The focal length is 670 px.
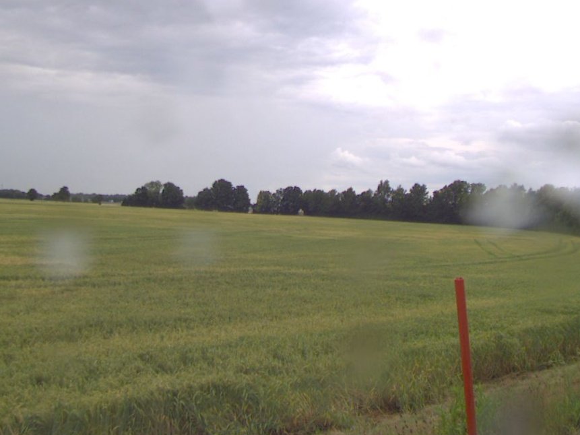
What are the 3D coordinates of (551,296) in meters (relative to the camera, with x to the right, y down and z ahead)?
(8.12, 2.39, 21.74)

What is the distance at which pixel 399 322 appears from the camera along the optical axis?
46.2 feet

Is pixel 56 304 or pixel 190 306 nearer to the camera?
pixel 56 304

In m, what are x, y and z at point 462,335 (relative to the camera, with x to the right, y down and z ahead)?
(3.19, 2.12, 12.79)

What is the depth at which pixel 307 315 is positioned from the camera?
1547 centimetres

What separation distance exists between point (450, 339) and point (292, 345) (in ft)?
8.41

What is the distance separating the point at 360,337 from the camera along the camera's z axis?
12.0 meters

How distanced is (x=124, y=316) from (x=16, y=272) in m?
8.95

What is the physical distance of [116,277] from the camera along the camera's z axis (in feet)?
67.4

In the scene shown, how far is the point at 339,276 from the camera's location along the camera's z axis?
26.0m

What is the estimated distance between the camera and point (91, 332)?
1164cm

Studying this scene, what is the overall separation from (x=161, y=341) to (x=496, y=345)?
18.2 feet

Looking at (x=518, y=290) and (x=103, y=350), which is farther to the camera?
(x=518, y=290)

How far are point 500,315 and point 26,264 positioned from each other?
51.4 feet

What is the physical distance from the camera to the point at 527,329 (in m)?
13.4

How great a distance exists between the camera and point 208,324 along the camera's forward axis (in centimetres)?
1351

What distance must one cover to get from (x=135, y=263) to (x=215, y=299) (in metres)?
10.4

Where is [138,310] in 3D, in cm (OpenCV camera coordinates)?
(-322, 191, 1390)

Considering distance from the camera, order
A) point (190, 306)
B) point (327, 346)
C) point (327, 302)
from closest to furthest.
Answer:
point (327, 346)
point (190, 306)
point (327, 302)

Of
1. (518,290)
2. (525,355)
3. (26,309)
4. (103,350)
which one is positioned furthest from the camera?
(518,290)

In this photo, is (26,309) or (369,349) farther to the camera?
(26,309)

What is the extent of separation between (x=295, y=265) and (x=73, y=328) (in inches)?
747

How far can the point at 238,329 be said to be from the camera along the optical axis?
12.8 meters
